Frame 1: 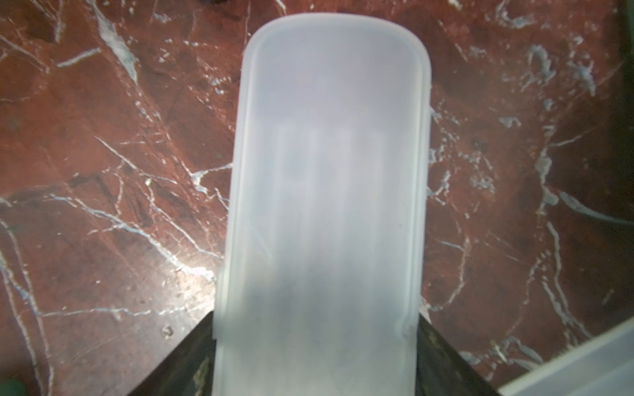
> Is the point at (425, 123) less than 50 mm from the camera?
No.
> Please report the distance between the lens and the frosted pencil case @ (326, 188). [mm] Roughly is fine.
100 mm.
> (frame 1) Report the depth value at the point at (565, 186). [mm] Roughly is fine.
102 mm.
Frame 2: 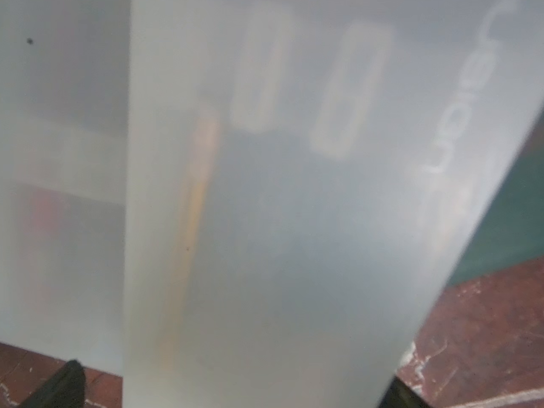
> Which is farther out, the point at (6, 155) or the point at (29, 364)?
The point at (29, 364).
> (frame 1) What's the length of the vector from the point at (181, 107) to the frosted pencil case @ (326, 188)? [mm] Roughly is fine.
77 mm.
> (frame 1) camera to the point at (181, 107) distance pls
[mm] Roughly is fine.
105 mm.
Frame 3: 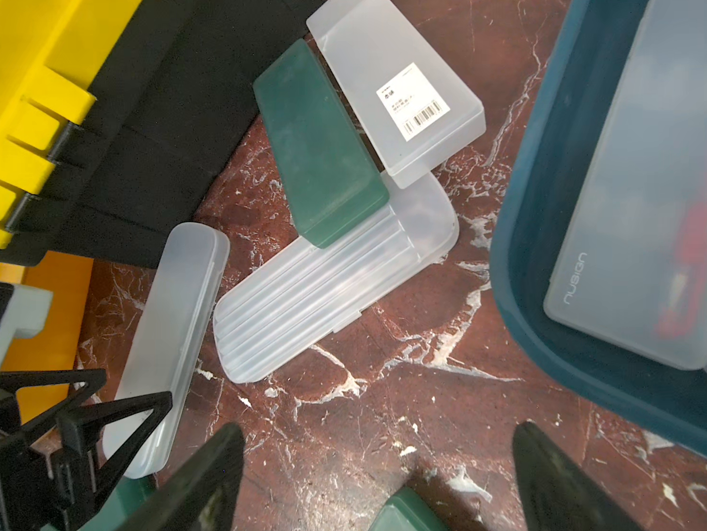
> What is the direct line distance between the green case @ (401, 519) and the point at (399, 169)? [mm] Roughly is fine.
193 mm.
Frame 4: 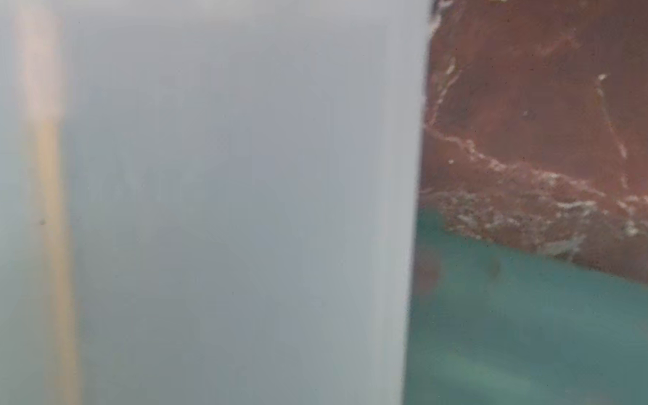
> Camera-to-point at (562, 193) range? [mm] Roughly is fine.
151 mm.
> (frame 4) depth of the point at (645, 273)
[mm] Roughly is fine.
162 mm.
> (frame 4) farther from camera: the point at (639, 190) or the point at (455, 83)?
The point at (639, 190).
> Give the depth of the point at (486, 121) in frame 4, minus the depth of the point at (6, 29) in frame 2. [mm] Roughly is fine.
66 mm.
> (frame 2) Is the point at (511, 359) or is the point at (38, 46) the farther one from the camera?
The point at (511, 359).
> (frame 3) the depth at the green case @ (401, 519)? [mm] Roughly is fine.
182 mm.
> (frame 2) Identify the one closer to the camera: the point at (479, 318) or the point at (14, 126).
The point at (14, 126).
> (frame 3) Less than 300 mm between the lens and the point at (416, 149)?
Yes.
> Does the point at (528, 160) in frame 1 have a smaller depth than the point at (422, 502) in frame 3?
Yes.
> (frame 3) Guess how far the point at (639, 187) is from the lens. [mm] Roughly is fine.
162 mm.
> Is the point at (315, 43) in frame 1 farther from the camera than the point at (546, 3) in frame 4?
No.
